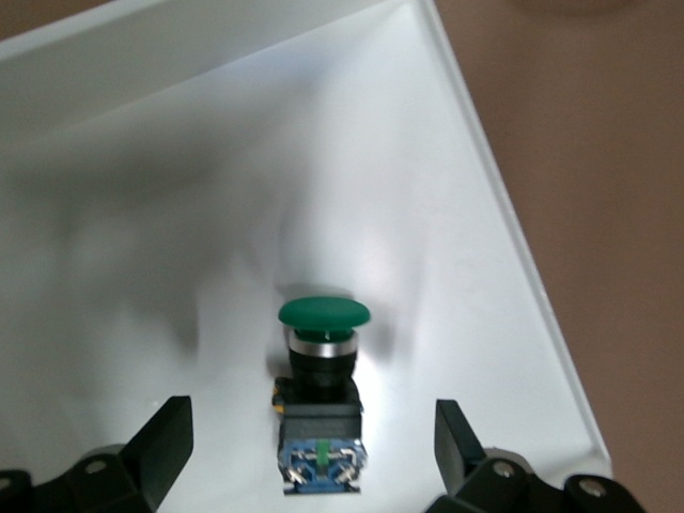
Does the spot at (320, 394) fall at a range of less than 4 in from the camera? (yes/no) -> No.
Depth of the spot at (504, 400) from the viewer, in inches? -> 8.8 in.
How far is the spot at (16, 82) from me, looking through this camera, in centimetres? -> 16.9 cm.
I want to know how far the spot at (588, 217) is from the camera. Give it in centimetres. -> 22.3 cm.
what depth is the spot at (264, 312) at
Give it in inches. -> 8.2 in.
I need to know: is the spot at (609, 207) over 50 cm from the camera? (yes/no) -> No.
